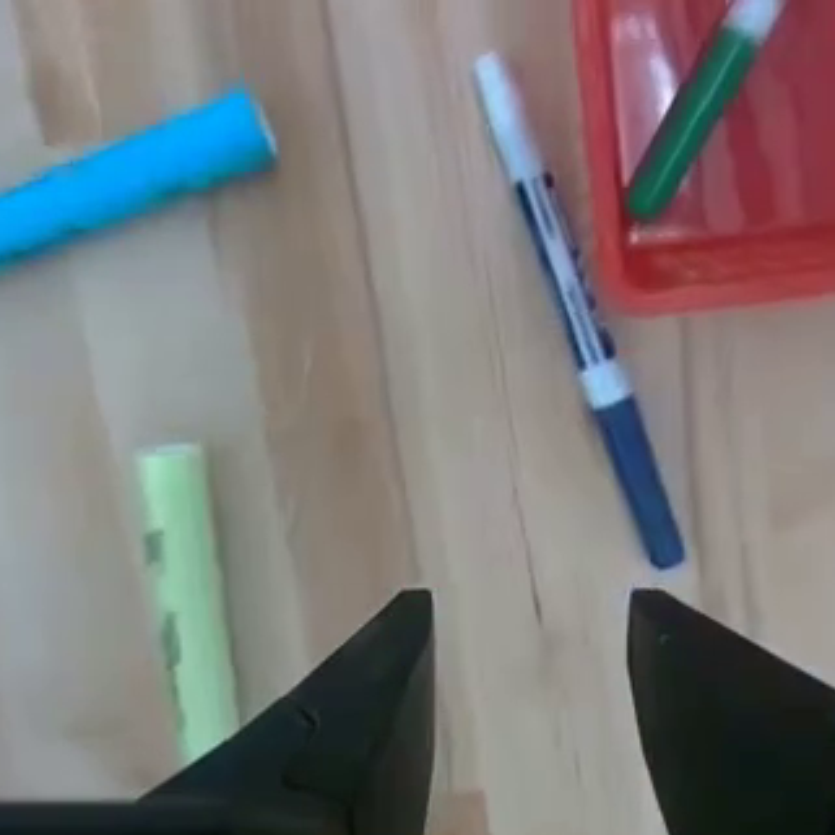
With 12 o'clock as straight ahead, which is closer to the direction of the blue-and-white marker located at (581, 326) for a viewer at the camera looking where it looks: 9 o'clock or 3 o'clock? 3 o'clock
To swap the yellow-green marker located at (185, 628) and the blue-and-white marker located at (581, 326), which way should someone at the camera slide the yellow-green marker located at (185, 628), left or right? right
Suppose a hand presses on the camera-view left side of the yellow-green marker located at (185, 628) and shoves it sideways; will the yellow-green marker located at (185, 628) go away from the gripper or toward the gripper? toward the gripper
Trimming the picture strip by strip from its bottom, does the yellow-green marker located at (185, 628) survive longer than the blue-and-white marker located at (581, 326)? no
